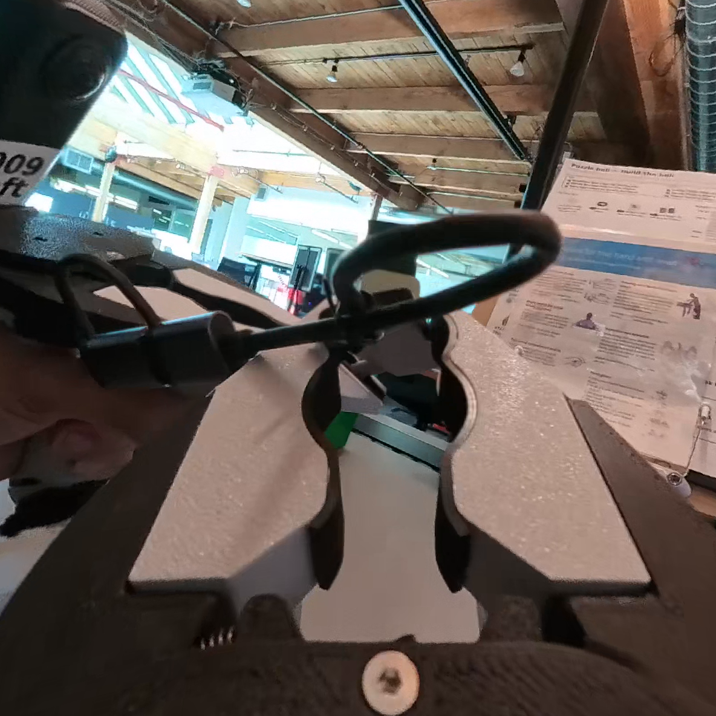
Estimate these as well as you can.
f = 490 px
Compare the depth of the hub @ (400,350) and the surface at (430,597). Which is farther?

surface at (430,597)

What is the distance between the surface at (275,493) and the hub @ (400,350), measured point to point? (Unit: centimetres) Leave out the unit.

7.3

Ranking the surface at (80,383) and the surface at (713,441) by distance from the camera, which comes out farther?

surface at (713,441)

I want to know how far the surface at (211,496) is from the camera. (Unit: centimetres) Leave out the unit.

7.6

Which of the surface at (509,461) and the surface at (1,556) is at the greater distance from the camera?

surface at (1,556)

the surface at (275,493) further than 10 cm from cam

no

